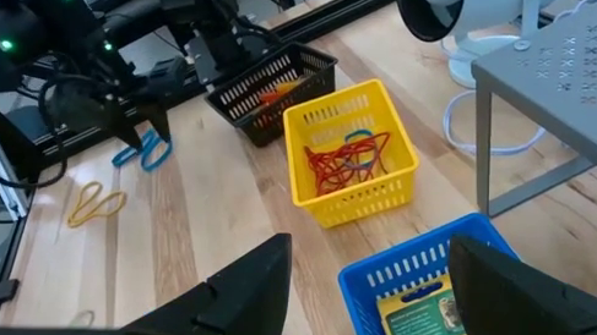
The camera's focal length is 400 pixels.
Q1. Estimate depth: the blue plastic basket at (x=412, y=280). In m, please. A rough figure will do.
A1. about 0.29 meters

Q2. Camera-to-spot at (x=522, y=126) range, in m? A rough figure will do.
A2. about 0.39 meters

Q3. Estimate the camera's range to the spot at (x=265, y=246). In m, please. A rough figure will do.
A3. about 0.10 meters

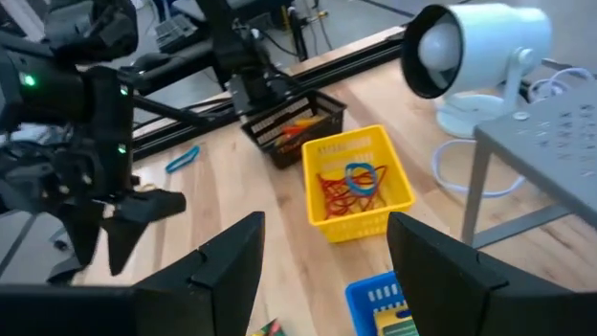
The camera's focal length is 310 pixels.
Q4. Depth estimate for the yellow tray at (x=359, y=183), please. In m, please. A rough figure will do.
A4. about 0.42 meters

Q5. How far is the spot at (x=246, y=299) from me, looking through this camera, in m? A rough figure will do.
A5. about 0.08 meters

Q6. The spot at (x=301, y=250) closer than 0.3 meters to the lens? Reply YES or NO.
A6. NO

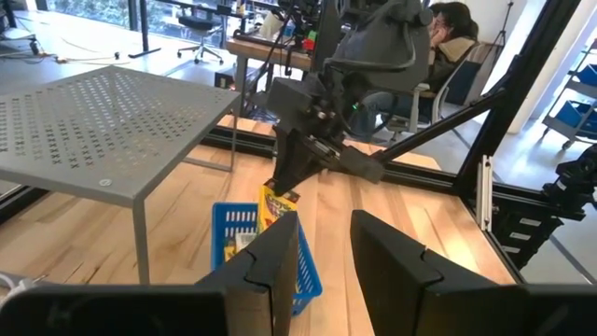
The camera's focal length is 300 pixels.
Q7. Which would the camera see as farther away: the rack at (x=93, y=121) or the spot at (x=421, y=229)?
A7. the spot at (x=421, y=229)

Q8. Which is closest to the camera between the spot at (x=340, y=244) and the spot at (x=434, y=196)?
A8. the spot at (x=340, y=244)

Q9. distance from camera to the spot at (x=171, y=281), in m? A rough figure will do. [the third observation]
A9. about 0.36 meters

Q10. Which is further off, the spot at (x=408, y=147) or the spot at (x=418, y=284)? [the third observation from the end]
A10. the spot at (x=408, y=147)

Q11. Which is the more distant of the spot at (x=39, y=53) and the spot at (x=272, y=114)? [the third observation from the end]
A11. the spot at (x=272, y=114)

